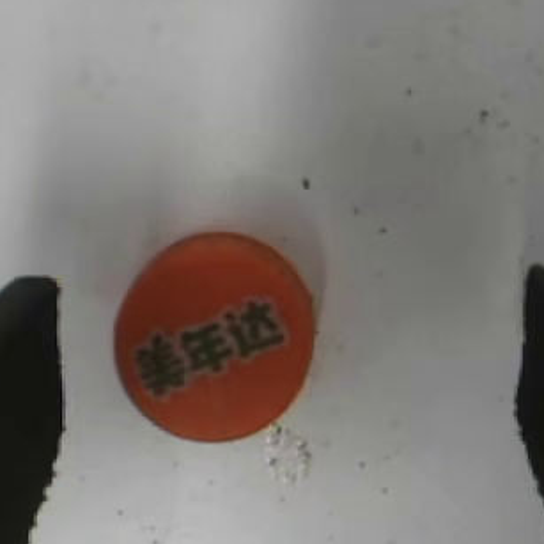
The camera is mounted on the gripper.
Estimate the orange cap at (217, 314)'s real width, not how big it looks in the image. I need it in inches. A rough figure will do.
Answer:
1 in
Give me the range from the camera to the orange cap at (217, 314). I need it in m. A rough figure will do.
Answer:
0.12 m
